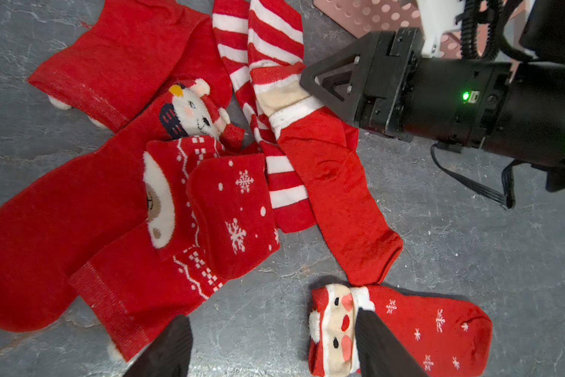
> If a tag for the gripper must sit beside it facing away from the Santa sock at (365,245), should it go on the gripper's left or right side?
left
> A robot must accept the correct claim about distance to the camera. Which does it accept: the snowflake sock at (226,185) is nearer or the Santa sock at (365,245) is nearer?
the snowflake sock is nearer
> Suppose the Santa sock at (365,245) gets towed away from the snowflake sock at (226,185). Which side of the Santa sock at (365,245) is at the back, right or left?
left
